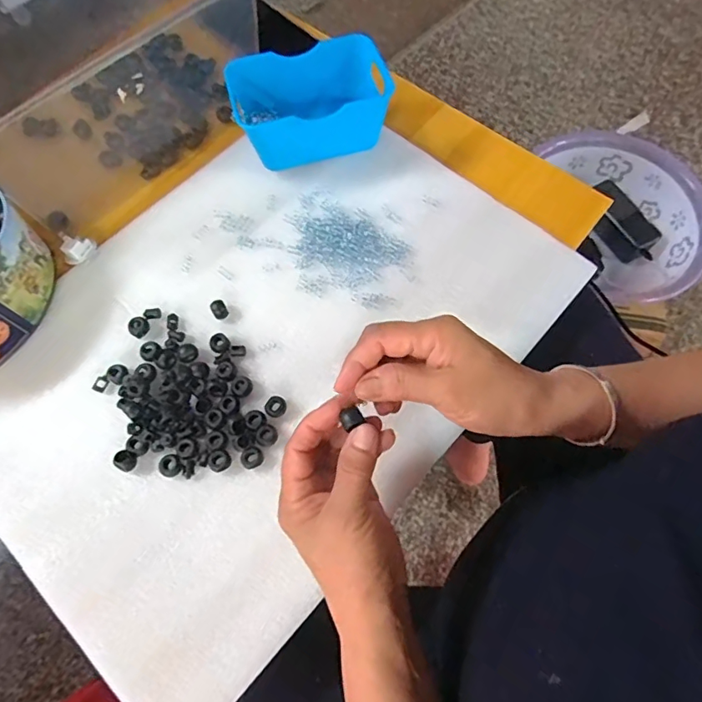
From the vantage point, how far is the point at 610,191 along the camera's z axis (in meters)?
0.822

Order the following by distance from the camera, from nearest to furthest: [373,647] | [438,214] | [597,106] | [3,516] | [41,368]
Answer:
1. [373,647]
2. [3,516]
3. [41,368]
4. [438,214]
5. [597,106]

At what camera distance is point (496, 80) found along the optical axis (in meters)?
1.232

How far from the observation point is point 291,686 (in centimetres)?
41.7

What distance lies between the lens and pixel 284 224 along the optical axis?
0.486 metres

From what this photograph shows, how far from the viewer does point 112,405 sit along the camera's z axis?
42.0 centimetres

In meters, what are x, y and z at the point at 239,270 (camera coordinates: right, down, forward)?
(-0.107, -0.077, 0.469)

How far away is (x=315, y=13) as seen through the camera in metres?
1.326

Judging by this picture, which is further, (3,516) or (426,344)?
(3,516)

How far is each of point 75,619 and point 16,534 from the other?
81 mm

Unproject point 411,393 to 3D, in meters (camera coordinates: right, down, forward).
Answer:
(0.037, 0.026, 0.300)

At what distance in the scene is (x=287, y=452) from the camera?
1.027ft

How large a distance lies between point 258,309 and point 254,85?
239mm

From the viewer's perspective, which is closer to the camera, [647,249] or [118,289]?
[118,289]

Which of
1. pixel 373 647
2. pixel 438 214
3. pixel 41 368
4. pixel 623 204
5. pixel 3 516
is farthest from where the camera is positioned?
pixel 623 204

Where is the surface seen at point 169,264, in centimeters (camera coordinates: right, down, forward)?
(-17.5, -8.4, 47.4)

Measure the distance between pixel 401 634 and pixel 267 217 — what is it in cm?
37.8

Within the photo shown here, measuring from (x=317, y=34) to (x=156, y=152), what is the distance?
252mm

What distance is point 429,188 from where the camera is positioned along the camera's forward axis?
504mm

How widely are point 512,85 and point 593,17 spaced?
34.1 centimetres

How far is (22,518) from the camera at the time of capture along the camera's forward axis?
1.242ft

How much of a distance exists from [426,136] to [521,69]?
91.0 cm
